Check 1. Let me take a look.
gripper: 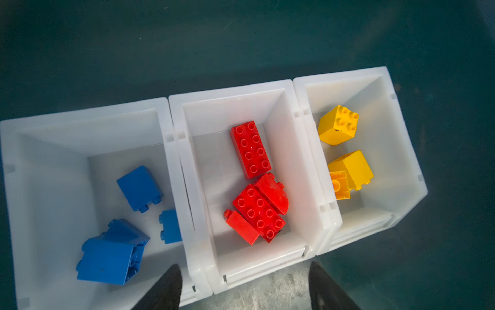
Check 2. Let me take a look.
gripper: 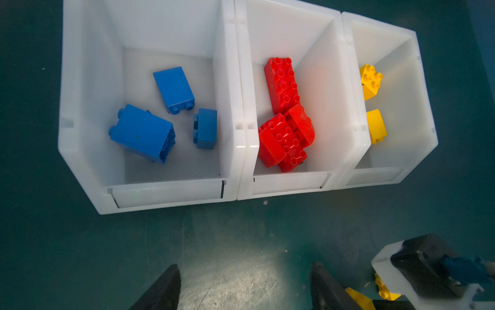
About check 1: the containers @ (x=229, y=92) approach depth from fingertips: 11cm
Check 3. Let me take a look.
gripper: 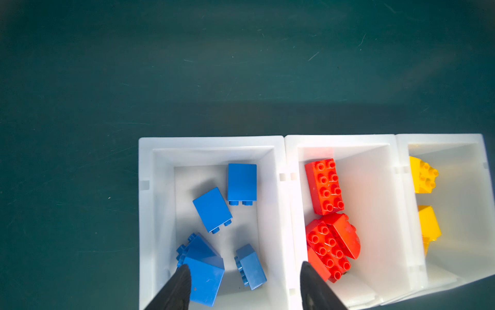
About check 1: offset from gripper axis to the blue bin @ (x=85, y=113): 13cm to the left, 6cm up
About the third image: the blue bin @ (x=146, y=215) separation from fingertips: 8cm
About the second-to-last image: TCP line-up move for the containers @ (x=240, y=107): 0cm to the left, 6cm up
